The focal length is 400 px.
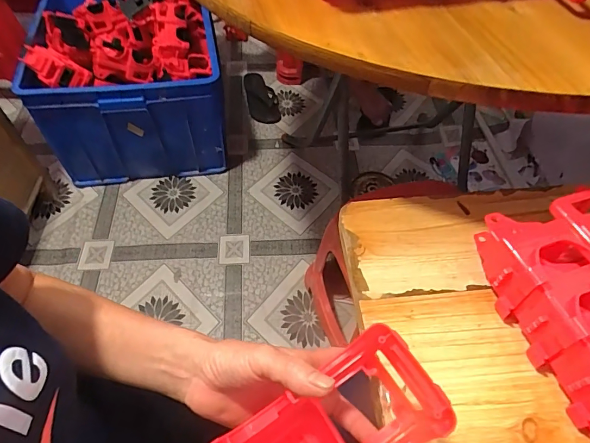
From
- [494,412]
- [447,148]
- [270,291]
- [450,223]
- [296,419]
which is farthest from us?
[447,148]

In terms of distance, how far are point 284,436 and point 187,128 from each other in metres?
0.91

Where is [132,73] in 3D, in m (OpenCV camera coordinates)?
(-0.416, -0.379, 1.018)

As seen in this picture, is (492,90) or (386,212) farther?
(386,212)

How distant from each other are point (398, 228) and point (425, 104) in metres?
1.03

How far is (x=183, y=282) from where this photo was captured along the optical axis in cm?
103.3

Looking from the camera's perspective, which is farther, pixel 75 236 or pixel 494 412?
pixel 75 236

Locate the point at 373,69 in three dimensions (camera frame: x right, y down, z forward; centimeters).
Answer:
(7.4, -14.4, 38.1)

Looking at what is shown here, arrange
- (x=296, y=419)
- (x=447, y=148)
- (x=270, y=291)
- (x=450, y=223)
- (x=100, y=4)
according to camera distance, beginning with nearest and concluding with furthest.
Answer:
(x=296, y=419), (x=450, y=223), (x=270, y=291), (x=100, y=4), (x=447, y=148)

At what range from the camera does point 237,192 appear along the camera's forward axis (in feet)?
3.97

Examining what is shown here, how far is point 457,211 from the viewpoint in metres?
0.50

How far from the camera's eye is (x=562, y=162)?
1208 mm

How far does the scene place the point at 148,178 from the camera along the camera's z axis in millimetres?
1196

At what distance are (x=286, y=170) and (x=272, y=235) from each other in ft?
0.81

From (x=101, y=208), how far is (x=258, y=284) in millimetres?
513

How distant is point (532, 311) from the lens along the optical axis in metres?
0.38

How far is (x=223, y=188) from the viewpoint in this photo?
4.000 ft

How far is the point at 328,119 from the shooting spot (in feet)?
3.74

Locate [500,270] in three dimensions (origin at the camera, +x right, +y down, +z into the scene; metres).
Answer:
(0.201, 0.048, 0.401)

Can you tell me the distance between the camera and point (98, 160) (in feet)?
3.71

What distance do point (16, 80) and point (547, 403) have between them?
115.3 centimetres

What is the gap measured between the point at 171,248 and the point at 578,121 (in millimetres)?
1149

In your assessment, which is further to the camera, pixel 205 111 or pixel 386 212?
pixel 205 111
